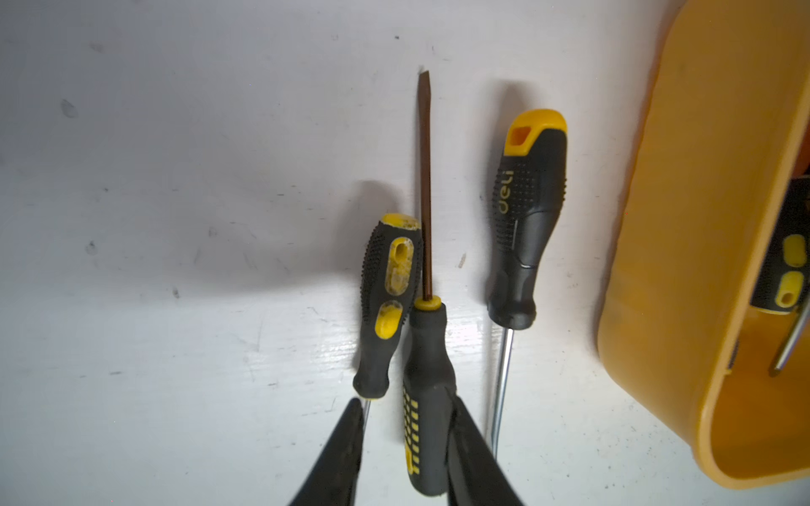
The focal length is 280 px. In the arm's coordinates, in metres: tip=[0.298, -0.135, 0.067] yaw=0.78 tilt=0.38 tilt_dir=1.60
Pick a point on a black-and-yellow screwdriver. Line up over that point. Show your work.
Black-and-yellow screwdriver: at (427, 359)
Going straight down, the gripper lands at: (383, 351)
Gap right in the picture ≈ 0.021 m
Gap up in the picture ≈ -0.007 m
Picture right, in the arm's axes = (cos(yaw), sin(yaw)) = (cos(0.78), sin(0.78)) = (0.711, 0.703)
Picture up, in the arm's axes = (-sin(yaw), cos(yaw)) = (-0.703, 0.711)
Move = gap right * picture right + gap up * picture up = 0.021 * (0.711, 0.703) + (-0.007) * (-0.703, 0.711) = (0.020, 0.010) m
Goal = tip + move = (0.298, -0.135) + (0.020, 0.010) = (0.318, -0.125) m
Length of the move = sqrt(0.020^2 + 0.010^2) = 0.022 m
Lined up already (within 0.02 m)? 0.022 >= 0.02, so no
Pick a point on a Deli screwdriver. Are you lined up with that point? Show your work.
Deli screwdriver: at (526, 220)
Going straight down, the gripper lands at: (383, 351)
Gap right in the picture ≈ 0.063 m
Gap up in the picture ≈ 0.054 m
Picture right, in the arm's axes = (cos(yaw), sin(yaw)) = (cos(0.78), sin(0.78)) = (0.711, 0.703)
Picture up, in the arm's axes = (-sin(yaw), cos(yaw)) = (-0.703, 0.711)
Move = gap right * picture right + gap up * picture up = 0.063 * (0.711, 0.703) + 0.054 * (-0.703, 0.711) = (0.007, 0.083) m
Goal = tip + move = (0.298, -0.135) + (0.007, 0.083) = (0.305, -0.052) m
Length of the move = sqrt(0.007^2 + 0.083^2) = 0.083 m
Lined up (within 0.02 m)? 0.083 >= 0.02, so no
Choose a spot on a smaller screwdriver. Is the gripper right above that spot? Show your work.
Smaller screwdriver: at (384, 298)
Going straight down, the gripper lands at: (383, 351)
Gap right in the picture ≈ 0.001 m
Gap up in the picture ≈ 0.026 m
Picture right, in the arm's axes = (cos(yaw), sin(yaw)) = (cos(0.78), sin(0.78)) = (0.711, 0.703)
Picture up, in the arm's axes = (-sin(yaw), cos(yaw)) = (-0.703, 0.711)
Move = gap right * picture right + gap up * picture up = 0.001 * (0.711, 0.703) + 0.026 * (-0.703, 0.711) = (-0.018, 0.019) m
Goal = tip + move = (0.298, -0.135) + (-0.018, 0.019) = (0.280, -0.116) m
Length of the move = sqrt((-0.018)^2 + 0.019^2) = 0.026 m
Lined up (within 0.02 m)? 0.026 >= 0.02, so no
